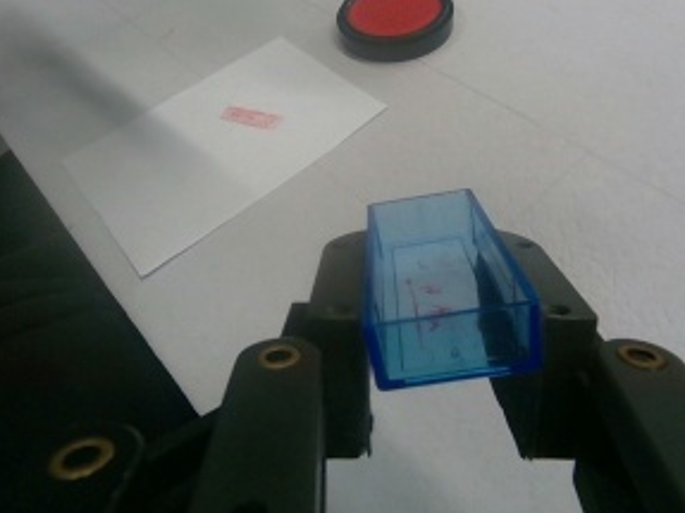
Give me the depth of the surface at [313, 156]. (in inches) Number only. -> 10.2
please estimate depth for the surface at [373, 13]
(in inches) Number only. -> 11.9
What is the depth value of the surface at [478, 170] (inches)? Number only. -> 9.3
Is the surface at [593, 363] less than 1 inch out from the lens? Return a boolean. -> false
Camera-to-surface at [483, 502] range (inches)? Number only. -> 6.4
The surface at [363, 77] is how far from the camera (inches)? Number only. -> 11.4
